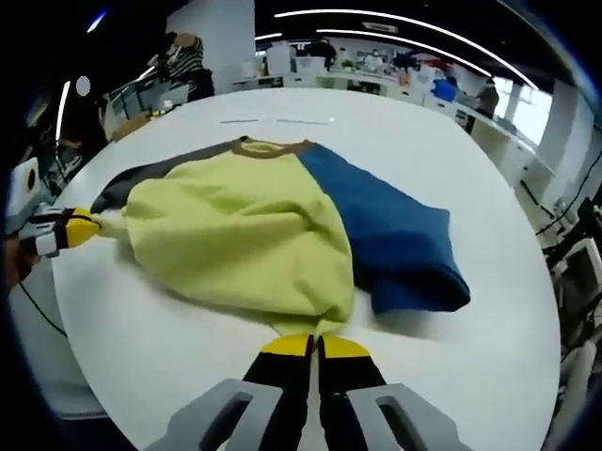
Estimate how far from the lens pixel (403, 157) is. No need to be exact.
From the lens, pixel (403, 157) is about 267 millimetres away.
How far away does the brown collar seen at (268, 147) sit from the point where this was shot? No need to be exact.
The range from the camera to the brown collar seen at (268, 147) is 275 millimetres.
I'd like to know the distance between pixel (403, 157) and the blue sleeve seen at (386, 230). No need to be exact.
The 3D distance between pixel (403, 157) and the blue sleeve seen at (386, 230) comes to 195 millimetres.
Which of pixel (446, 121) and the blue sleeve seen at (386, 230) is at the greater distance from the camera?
Comparing how far pixel (446, 121) and the blue sleeve seen at (386, 230) are from the camera, the farther is pixel (446, 121).
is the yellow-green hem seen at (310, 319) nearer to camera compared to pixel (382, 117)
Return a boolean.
True
